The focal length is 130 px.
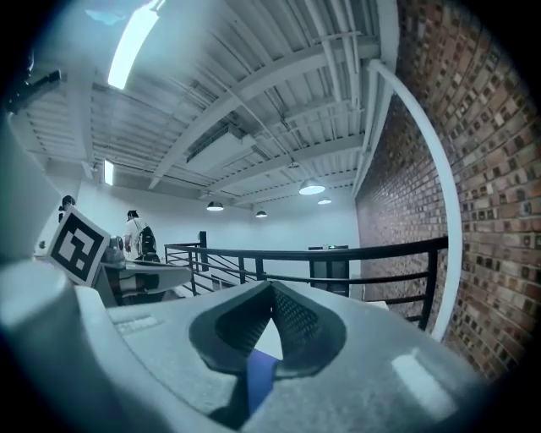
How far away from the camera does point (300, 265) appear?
20.333ft

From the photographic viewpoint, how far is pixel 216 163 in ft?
8.14

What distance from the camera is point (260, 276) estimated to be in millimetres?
1146

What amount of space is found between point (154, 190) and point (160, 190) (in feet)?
0.65

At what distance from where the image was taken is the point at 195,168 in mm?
2571

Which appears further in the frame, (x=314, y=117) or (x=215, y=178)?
(x=215, y=178)

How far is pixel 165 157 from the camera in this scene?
227.0 centimetres

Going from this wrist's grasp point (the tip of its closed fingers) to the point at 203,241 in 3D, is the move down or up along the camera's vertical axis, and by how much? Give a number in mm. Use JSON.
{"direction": "down", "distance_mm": 643}

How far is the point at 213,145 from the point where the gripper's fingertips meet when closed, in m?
2.45

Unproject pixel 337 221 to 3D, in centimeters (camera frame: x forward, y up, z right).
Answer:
(548.4, -17.4, 298.5)

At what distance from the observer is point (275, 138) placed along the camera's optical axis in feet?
6.06

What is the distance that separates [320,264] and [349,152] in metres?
5.54

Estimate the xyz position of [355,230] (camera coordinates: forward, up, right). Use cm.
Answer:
(513.6, -54.6, 370.9)

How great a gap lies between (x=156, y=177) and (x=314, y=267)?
300.19 inches

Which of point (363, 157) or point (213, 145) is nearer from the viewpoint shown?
point (213, 145)

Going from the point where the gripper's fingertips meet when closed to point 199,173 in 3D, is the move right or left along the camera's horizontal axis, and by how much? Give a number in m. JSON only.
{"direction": "left", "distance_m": 2.190}

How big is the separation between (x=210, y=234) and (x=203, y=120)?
175.08 inches

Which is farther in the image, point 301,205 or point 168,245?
point 301,205

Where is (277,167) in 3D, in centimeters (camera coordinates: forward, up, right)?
(299.5, 124.2, 13.7)

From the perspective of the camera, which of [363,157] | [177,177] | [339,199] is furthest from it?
[339,199]

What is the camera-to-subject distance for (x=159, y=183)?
340.0 centimetres

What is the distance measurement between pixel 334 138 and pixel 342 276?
20.506ft

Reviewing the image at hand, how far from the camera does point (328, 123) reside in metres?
1.96

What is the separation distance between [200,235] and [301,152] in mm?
3529

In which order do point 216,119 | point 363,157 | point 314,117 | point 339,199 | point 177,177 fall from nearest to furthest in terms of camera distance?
point 216,119, point 314,117, point 363,157, point 177,177, point 339,199

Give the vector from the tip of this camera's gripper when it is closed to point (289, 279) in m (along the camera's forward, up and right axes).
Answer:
(0.901, -0.458, 0.152)

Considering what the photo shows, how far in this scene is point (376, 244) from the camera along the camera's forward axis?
8.407ft
